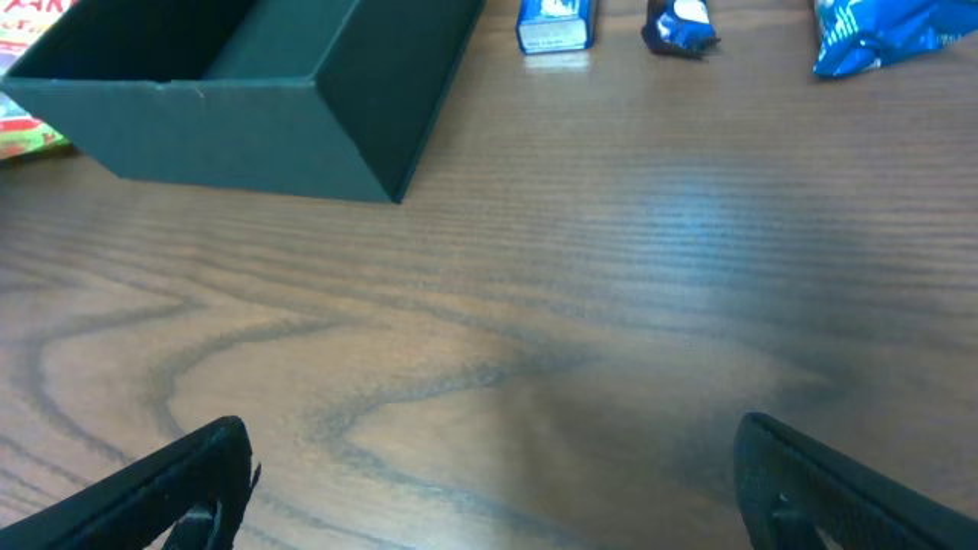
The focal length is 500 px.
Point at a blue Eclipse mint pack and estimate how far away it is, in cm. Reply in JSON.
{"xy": [677, 31], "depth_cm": 23.4}
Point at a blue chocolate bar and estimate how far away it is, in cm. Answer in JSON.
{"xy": [555, 28], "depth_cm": 26.3}
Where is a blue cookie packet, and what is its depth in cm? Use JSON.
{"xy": [877, 31], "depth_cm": 19.7}
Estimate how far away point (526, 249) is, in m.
0.218
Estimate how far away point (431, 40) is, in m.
0.259
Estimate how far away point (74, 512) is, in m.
0.062
